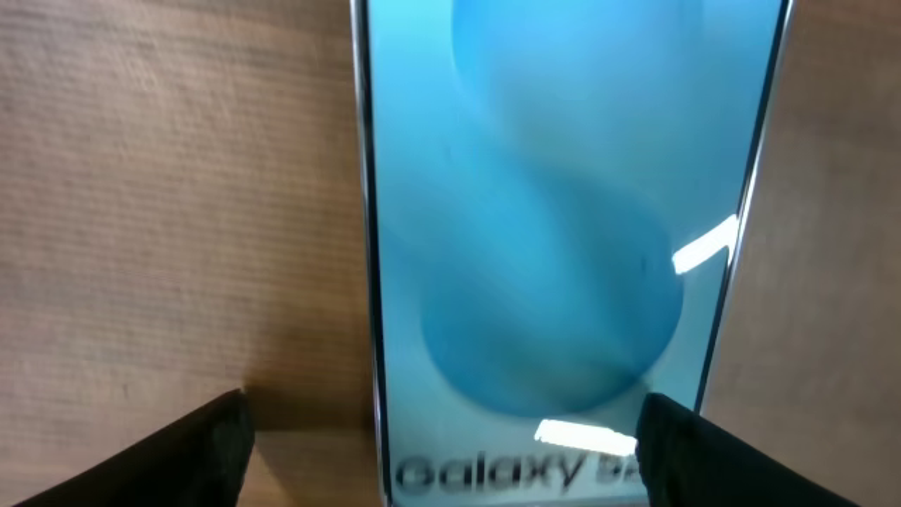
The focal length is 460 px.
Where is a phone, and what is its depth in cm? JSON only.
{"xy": [565, 114], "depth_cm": 7.4}
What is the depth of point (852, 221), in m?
0.095
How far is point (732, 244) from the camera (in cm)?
8.5
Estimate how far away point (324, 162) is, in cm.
8.4
